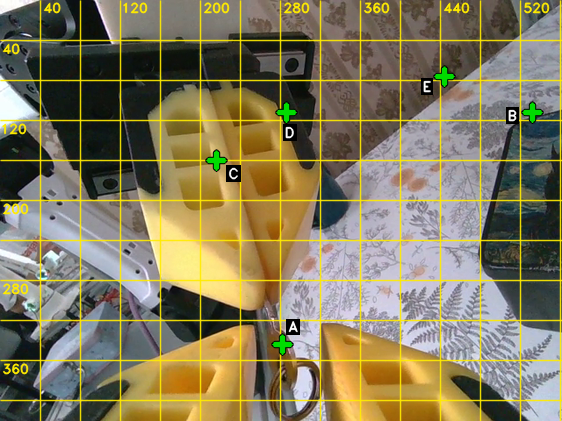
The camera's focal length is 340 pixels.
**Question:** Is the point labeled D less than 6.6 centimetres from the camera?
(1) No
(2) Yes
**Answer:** (1)

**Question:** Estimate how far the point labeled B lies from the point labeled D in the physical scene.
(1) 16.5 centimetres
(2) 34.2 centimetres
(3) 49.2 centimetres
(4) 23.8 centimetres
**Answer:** (3)

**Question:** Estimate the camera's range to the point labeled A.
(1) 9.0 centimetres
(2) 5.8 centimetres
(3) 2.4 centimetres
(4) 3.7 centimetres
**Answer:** (1)

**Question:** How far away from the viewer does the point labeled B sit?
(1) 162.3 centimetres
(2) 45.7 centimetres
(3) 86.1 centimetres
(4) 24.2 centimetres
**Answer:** (2)

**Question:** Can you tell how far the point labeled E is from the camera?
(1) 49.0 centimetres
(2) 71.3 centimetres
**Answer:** (2)

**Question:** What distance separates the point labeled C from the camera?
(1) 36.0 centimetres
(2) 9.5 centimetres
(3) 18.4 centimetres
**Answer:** (2)

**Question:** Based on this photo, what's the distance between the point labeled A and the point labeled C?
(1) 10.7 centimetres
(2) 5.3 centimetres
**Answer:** (2)

